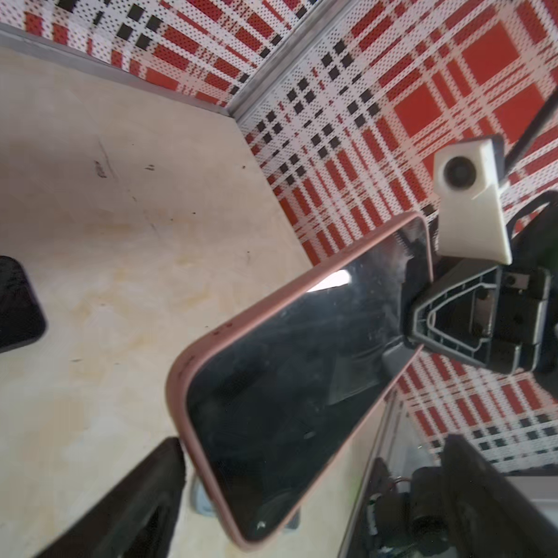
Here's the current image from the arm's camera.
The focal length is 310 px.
TCP to the pink-cased phone, side/vertical/depth components, in inches? Use a full sentence.
My fingers reach the pink-cased phone once I move 0.9 inches left, 1.3 inches up and 0.6 inches forward.
